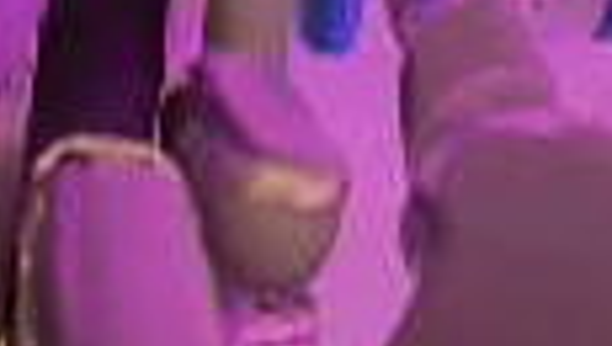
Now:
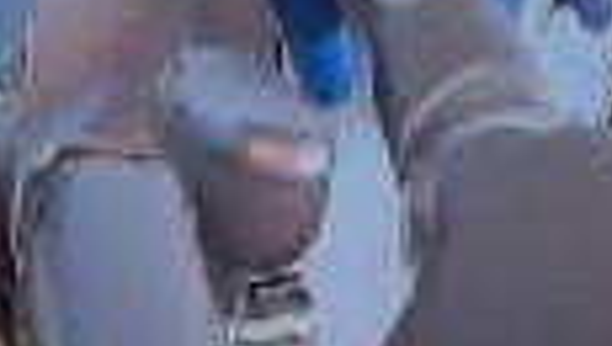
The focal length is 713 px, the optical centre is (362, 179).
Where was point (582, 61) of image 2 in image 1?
out of view
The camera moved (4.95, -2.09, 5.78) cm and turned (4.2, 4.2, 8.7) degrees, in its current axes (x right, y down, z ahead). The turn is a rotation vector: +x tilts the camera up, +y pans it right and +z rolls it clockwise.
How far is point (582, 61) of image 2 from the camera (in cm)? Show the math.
Same point in image 1: out of view, so can't triangulate
Estimated depth ≈ 32.5 cm
